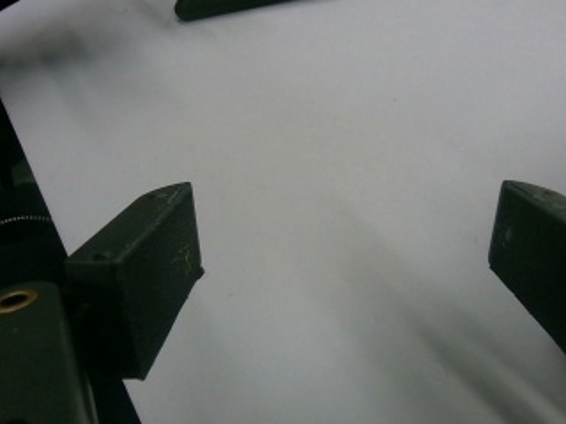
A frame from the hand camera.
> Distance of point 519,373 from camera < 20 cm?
yes
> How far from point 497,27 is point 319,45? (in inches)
4.5
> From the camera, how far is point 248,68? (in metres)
0.275
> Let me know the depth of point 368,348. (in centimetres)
14.7
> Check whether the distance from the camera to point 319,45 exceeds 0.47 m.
no
